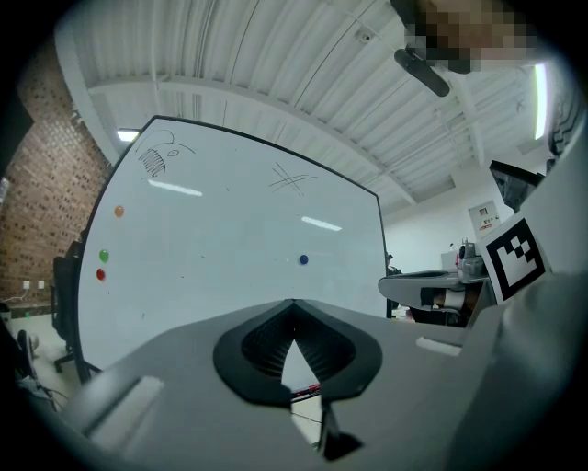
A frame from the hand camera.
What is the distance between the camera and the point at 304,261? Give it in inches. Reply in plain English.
It's about 16.9 inches away.
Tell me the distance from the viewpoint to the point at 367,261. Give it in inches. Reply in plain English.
Roughly 22.3 inches from the viewpoint.
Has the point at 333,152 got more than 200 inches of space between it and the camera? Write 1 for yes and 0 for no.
0
